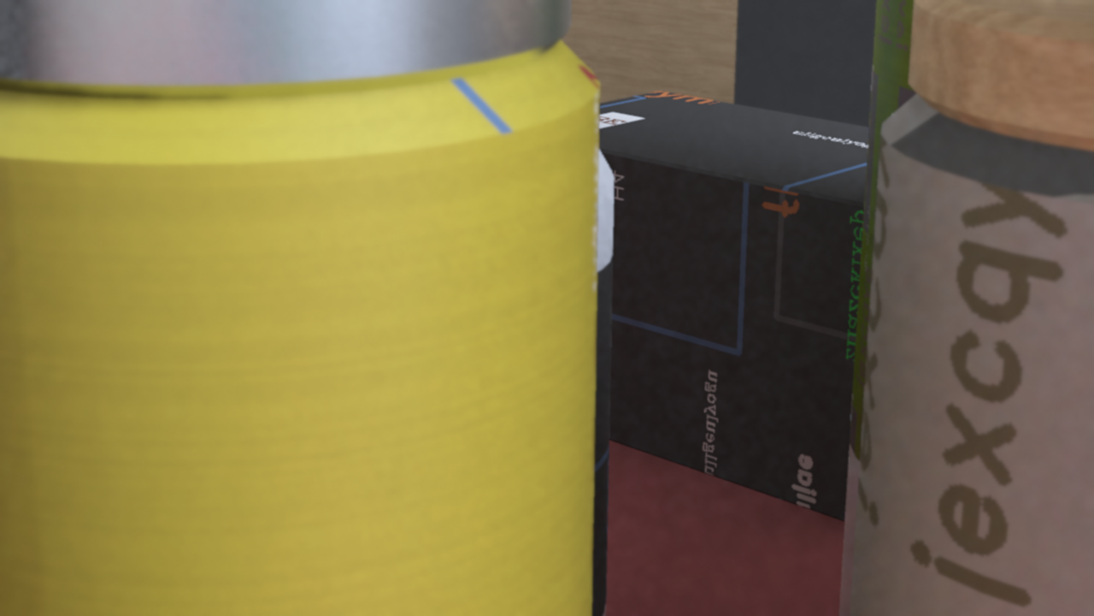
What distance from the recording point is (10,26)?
0.174m

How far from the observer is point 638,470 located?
0.438 m

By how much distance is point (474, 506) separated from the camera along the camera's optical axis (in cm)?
19.6

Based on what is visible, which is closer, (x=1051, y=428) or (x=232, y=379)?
(x=232, y=379)

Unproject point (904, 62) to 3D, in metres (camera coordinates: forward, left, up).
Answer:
(0.309, -0.062, 0.042)

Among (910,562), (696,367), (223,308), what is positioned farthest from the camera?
(696,367)

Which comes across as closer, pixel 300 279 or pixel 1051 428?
pixel 300 279

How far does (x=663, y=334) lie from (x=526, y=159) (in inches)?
9.72

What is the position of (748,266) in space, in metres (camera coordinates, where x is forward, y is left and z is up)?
(0.412, -0.046, 0.010)

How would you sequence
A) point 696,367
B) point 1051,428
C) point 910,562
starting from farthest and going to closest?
point 696,367 → point 910,562 → point 1051,428

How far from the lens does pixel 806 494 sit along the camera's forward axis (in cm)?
41.4

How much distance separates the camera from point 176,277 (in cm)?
17.5

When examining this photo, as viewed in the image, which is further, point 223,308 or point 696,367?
point 696,367

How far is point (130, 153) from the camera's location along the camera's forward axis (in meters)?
0.173

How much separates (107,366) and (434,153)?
3.9 centimetres

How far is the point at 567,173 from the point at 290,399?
0.135ft

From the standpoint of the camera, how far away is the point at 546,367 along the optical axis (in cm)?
20.1

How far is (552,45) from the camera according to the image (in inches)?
8.01

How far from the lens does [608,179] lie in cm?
30.9

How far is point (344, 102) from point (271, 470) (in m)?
0.038

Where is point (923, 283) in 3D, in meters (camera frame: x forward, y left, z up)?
(0.230, -0.048, 0.003)

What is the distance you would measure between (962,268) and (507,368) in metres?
0.064
